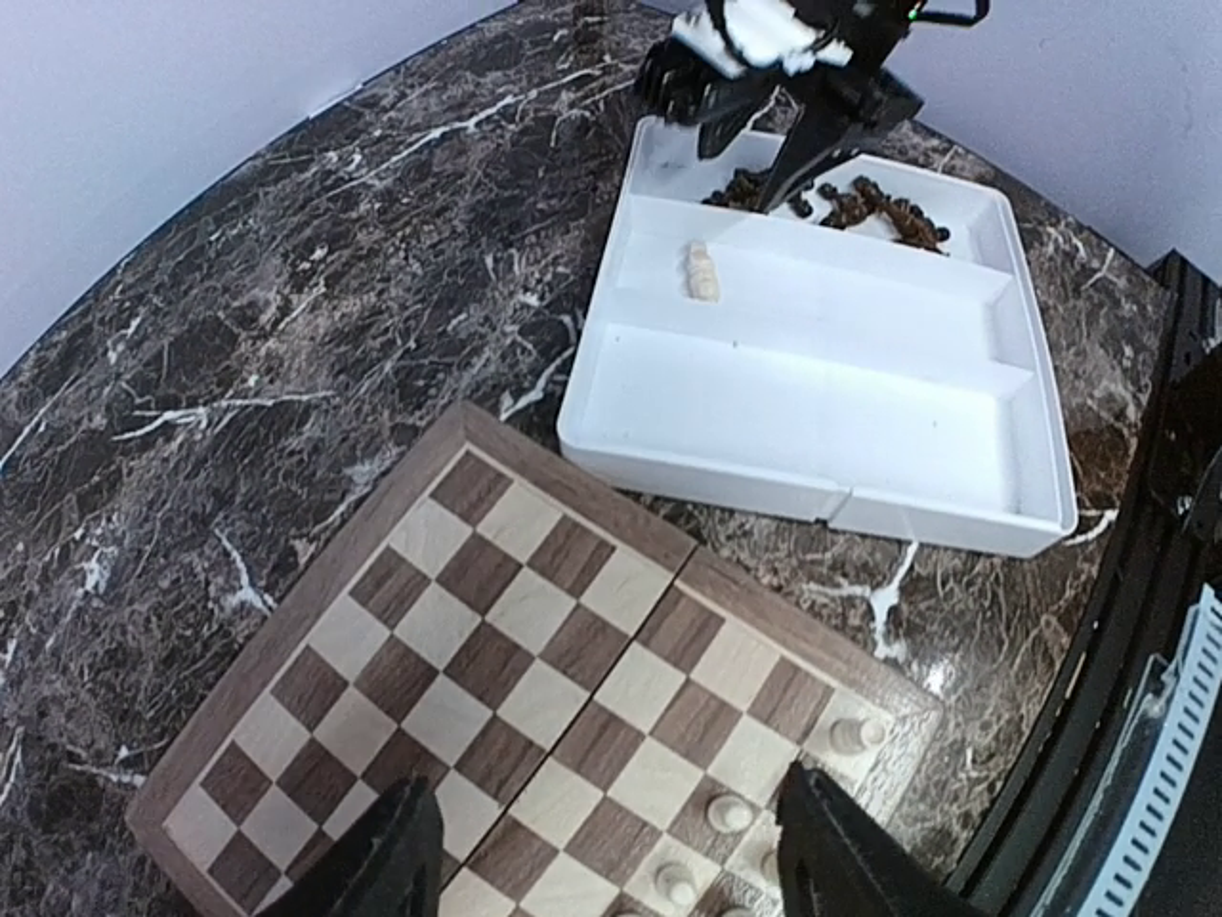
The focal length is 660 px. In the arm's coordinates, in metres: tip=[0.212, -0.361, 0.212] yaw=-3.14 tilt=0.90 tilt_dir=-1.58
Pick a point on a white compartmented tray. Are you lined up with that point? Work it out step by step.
White compartmented tray: at (863, 386)
Where the gripper would land, going straight down: (606, 790)
Error right in the image ≈ 0.154 m
Error up in the image ≈ 0.209 m
Image right, in the arm's axes = (cos(yaw), sin(yaw)) = (cos(-3.14), sin(-3.14)) = (-1.000, -0.002)
Image up, in the arm's axes = (-sin(yaw), cos(yaw)) = (0.002, -1.000)
Move = error right · image right + error up · image up = 0.154 · (-1.000, -0.002) + 0.209 · (0.002, -1.000) = (-0.154, -0.209) m
New position = tip + move = (0.212, -0.361) + (-0.154, -0.209) = (0.058, -0.570) m
Distance to move = √((-0.154)² + (-0.209)²) = 0.260 m
Lined up (within 0.02 m)? 0.260 ≥ 0.02, so no
